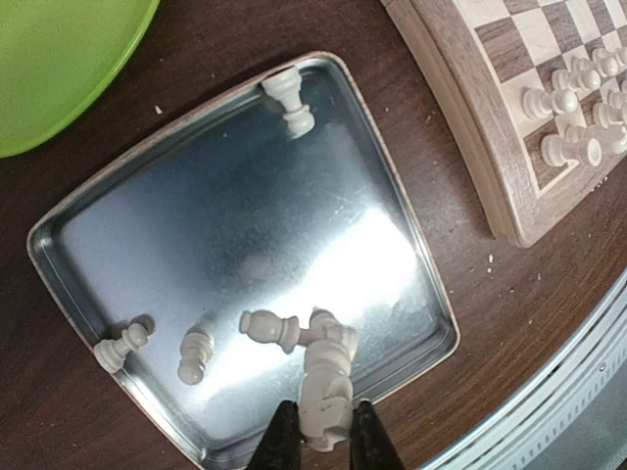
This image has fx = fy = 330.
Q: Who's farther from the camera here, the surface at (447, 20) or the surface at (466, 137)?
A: surface at (466, 137)
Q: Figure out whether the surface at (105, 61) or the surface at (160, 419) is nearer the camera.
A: surface at (105, 61)
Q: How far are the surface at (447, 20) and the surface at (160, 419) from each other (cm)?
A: 24.2
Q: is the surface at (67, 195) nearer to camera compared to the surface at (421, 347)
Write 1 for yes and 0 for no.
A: 1
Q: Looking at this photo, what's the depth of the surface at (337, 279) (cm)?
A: 15.8
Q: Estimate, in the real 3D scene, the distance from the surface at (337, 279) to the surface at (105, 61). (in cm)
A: 14.8
